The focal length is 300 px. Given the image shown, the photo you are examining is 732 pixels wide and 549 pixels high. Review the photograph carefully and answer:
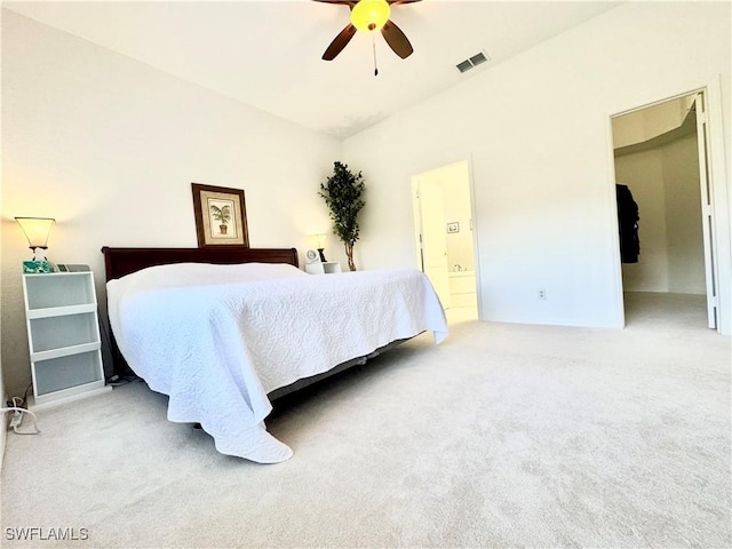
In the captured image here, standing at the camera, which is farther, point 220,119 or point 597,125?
point 220,119

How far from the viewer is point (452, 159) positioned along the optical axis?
3787mm

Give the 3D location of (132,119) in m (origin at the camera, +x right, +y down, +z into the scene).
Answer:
(-2.15, -1.42, 2.79)

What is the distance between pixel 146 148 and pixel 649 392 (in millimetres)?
4166

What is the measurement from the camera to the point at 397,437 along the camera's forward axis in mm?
1323

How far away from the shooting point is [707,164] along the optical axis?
247 cm

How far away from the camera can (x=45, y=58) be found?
7.79 feet

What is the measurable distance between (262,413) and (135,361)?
1237 mm

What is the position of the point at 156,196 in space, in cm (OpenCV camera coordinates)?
(-202, -75, 292)

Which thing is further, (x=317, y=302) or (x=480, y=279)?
(x=480, y=279)

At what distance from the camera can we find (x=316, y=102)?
3.78m

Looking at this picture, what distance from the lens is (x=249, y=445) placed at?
119 cm

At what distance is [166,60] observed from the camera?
9.34ft

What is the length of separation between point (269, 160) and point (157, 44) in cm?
149

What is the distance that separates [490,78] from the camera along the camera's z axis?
3.42m

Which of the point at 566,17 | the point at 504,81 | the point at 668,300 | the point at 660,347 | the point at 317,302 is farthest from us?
the point at 668,300

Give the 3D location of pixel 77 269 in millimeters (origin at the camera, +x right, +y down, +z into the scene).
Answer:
(-2257, -40, 2371)

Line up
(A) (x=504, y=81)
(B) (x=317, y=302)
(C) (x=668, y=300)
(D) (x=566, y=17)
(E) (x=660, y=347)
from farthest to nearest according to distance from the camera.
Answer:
1. (C) (x=668, y=300)
2. (A) (x=504, y=81)
3. (D) (x=566, y=17)
4. (E) (x=660, y=347)
5. (B) (x=317, y=302)

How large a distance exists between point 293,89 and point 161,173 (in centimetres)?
170

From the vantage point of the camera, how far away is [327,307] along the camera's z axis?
66.9 inches

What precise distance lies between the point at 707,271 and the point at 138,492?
4078 millimetres

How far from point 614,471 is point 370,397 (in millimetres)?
1101

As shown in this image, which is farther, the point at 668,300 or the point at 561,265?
the point at 668,300
